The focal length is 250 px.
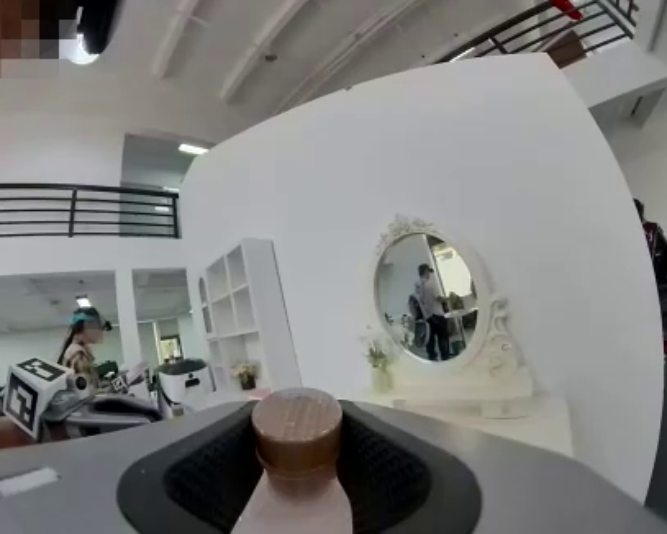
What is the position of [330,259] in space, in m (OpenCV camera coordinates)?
(-0.020, -0.047, 1.581)

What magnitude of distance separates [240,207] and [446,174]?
1887mm

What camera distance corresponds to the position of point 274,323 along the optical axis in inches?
69.95

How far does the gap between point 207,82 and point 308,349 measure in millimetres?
6004

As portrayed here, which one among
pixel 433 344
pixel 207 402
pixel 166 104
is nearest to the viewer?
pixel 433 344

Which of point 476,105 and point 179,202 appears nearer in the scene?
point 476,105

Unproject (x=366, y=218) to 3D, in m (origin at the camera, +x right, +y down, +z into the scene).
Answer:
(0.188, -0.274, 1.404)

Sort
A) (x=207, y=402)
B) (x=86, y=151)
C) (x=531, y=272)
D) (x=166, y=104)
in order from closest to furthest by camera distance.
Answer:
(x=531, y=272) < (x=207, y=402) < (x=86, y=151) < (x=166, y=104)

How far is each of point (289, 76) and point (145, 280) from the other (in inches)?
207.50

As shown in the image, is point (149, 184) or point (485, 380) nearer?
point (485, 380)

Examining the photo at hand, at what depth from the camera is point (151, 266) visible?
3.123 m

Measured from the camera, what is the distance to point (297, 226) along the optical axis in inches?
69.84

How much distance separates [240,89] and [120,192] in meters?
3.487

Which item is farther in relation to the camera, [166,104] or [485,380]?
[166,104]

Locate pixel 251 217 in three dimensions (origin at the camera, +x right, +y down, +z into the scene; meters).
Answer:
(-0.746, -0.465, 2.176)

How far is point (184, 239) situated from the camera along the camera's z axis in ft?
11.208

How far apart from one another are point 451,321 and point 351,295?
58.5 centimetres

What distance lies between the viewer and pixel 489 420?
84.4 cm

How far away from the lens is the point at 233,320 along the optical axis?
2.066 m

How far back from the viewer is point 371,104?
4.512 feet

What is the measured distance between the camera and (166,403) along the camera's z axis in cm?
228.7

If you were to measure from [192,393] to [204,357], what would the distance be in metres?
0.471

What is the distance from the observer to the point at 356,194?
1.446 meters
